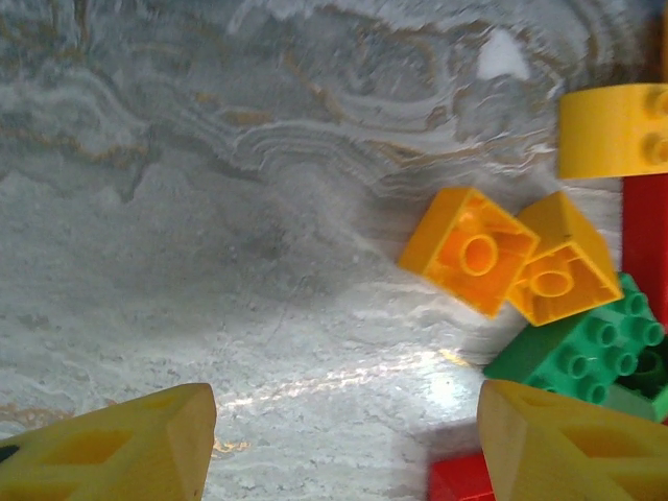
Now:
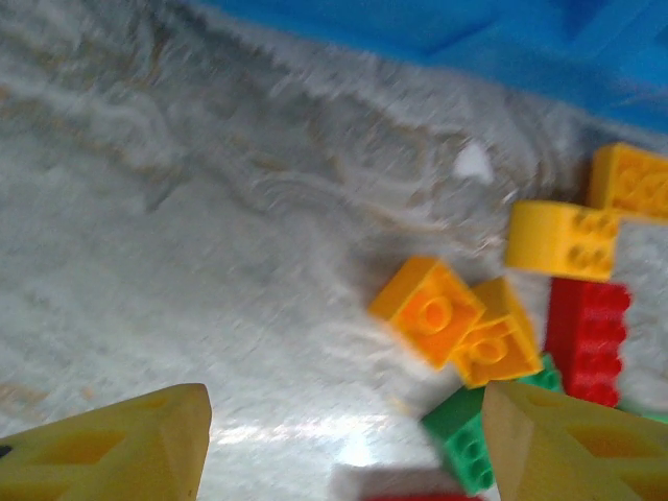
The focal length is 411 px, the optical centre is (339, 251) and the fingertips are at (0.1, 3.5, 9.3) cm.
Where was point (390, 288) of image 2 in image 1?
[421, 232]
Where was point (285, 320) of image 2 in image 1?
[306, 291]
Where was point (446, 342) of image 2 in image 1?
[498, 282]
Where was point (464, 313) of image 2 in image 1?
[516, 245]
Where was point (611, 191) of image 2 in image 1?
out of view
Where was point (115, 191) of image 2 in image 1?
[81, 187]
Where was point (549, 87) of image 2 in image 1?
out of view
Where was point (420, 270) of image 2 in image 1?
[450, 207]
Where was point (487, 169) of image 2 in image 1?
[521, 61]
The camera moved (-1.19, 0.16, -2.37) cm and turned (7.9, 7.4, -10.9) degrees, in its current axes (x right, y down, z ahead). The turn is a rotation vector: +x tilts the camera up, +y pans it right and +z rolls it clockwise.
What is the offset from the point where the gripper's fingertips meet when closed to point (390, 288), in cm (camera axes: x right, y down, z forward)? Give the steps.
In image 1: (421, 232)
Lens distortion: small
Without the rotation = (421, 232) rotated by (-7.9, -7.4, 10.9) degrees = (364, 299)
Parallax in x = 364 − 390 = -26 px
Pixels from centre = 364 − 339 = 25 px
Depth = (focal length × move right − pixels from centre × move ahead) ÷ parallax = (411 × (-1.19) − 25 × (-2.37)) ÷ (-26) = (-489.09 − (-59.25)) ÷ (-26) = -429.84 ÷ (-26) = 16.5 cm
Right of the camera = (x − centre x) × depth ÷ focal length = (390 − 339) × 16.5 ÷ 411 = 2.0 cm
Down from the camera = (y − centre y) × depth ÷ focal length = (288 − 251) × 16.5 ÷ 411 = 1.5 cm
Offset = (right, down, depth) − fingertips = (2.0, 1.5, 16.5) − (0.1, 3.5, 9.3) = (1.9, -2.0, 7.2) cm
Would closing now pinch that exact spot? no
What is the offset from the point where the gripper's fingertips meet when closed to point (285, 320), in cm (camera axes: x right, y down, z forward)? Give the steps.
In image 1: (306, 291)
Lens distortion: small
Without the rotation = (306, 291) rotated by (-7.9, -7.4, 10.9) degrees = (238, 338)
Parallax in x = 238 − 285 = -47 px
Pixels from centre = 238 − 339 = -101 px
Depth = (focal length × move right − pixels from centre × move ahead) ÷ parallax = (411 × (-1.19) − (-101) × (-2.37)) ÷ (-47) = (-489.09 − 239.37) ÷ (-47) = -728.46 ÷ (-47) = 15.5 cm
Right of the camera = (x − centre x) × depth ÷ focal length = (285 − 339) × 15.5 ÷ 411 = -2.0 cm
Down from the camera = (y − centre y) × depth ÷ focal length = (320 − 251) × 15.5 ÷ 411 = 2.6 cm
Offset = (right, down, depth) − fingertips = (-2.0, 2.6, 15.5) − (0.1, 3.5, 9.3) = (-2.1, -0.9, 6.2) cm
Would closing now pinch that exact spot? no
